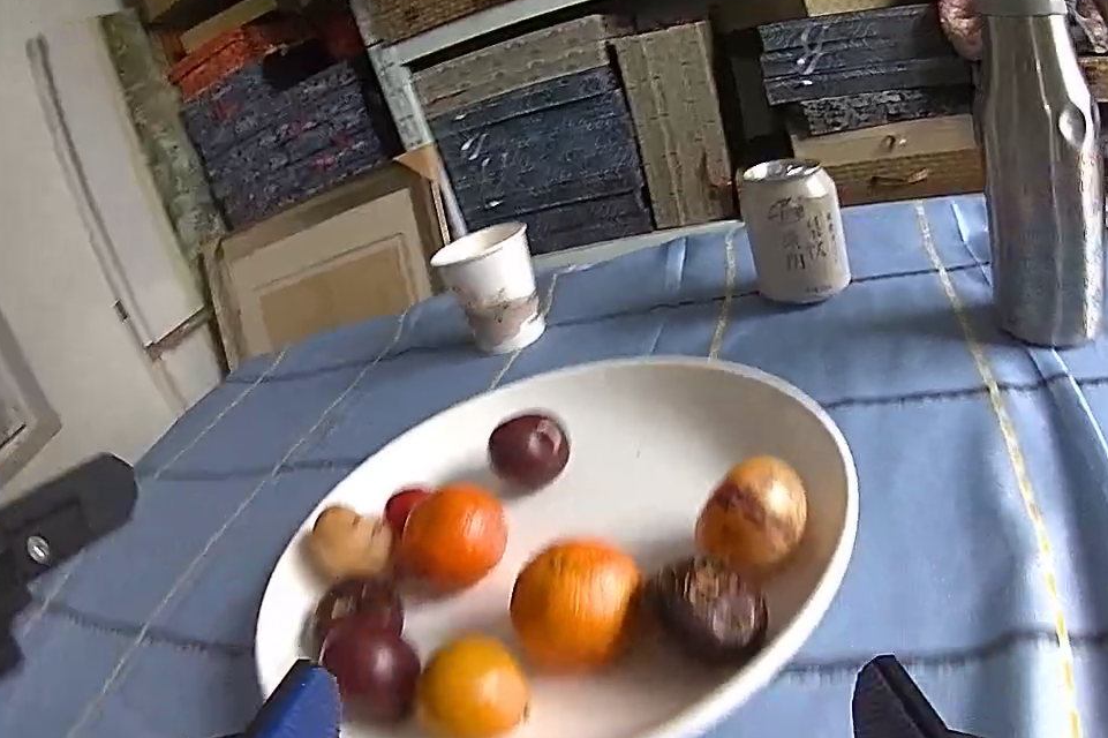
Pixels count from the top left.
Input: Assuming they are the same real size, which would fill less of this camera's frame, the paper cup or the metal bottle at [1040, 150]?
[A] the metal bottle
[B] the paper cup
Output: B
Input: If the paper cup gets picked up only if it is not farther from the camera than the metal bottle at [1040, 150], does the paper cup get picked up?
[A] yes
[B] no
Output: B
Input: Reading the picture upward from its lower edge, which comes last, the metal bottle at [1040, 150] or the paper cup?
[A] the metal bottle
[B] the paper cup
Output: A
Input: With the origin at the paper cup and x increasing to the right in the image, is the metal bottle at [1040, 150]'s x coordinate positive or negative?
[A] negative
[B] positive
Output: B
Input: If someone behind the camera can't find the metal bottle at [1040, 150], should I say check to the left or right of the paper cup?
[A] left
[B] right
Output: B
